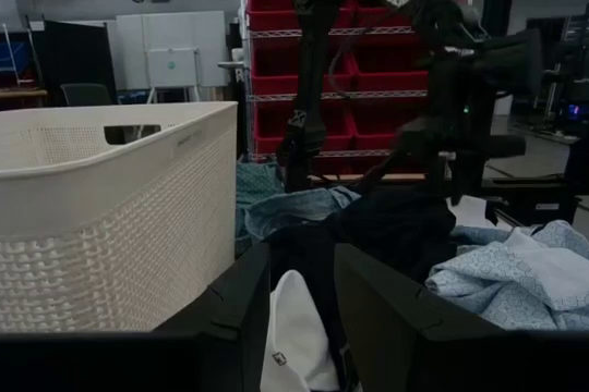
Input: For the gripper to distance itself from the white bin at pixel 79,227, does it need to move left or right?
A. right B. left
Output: A
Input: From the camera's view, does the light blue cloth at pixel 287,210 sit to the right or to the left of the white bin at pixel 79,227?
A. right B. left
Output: A
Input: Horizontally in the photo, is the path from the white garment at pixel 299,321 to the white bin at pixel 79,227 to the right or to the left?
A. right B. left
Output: B
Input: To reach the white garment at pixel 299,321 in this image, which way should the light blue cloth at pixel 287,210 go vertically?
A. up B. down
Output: B
